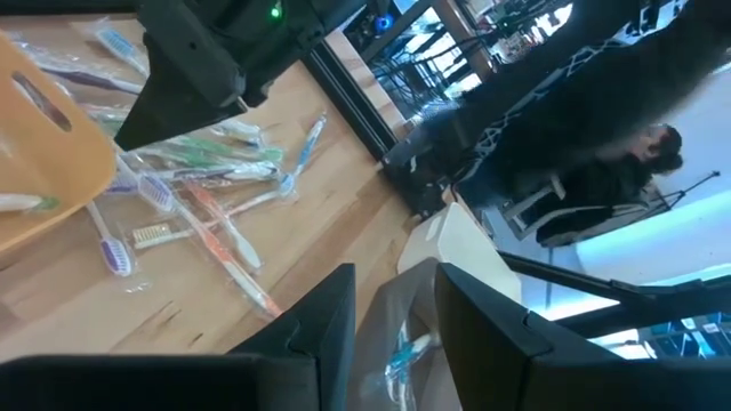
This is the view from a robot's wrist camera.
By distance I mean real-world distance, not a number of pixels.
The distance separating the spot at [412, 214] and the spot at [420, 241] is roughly 102 mm.
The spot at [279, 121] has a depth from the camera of 490 mm.
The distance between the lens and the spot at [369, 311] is 457 mm.
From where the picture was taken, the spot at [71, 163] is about 256 mm away.
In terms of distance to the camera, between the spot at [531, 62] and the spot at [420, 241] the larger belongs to the spot at [420, 241].
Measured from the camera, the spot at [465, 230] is 578 mm away.
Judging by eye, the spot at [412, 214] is 626 mm from the camera.
